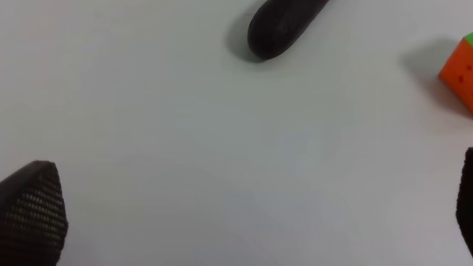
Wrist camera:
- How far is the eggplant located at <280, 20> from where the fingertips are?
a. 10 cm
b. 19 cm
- b.
